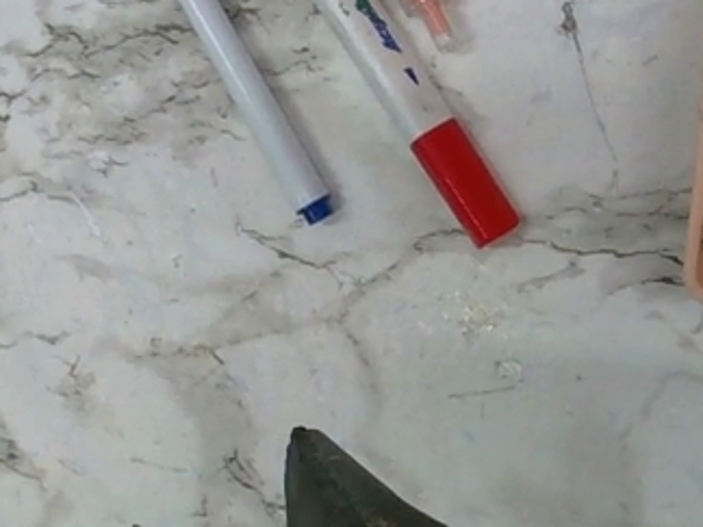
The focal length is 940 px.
Give the 3D distance separating the spot at [57, 16] and the spot at [315, 103].
(A) 3.3 inches (B) 6.1 inches (C) 11.3 inches (D) 20.9 inches
Answer: A
What's the range from the camera to the spot at [315, 103]?
(A) 9.9 inches (B) 19.7 inches
Answer: A
Estimate the distance from the camera to the spot at [57, 16].
(A) 10.6 inches (B) 20.3 inches
Answer: A
The spot at [120, 46] closer than 5 inches to the lens?
(A) Yes (B) No
Answer: B
camera to the spot at [144, 146] distance pls
(A) 10.6 inches (B) 6.0 inches
Answer: A
Compute the depth of the spot at [435, 57] in camera coordinates.
(A) 9.4 inches (B) 16.2 inches
Answer: A
Depth estimate for the spot at [291, 42], please.
(A) 4.5 inches (B) 9.8 inches
Answer: B
How far does the spot at [567, 480] lie from the point of view of this shot?
(A) 27.3 inches (B) 13.8 inches (C) 19.4 inches (D) 9.8 inches
Answer: D
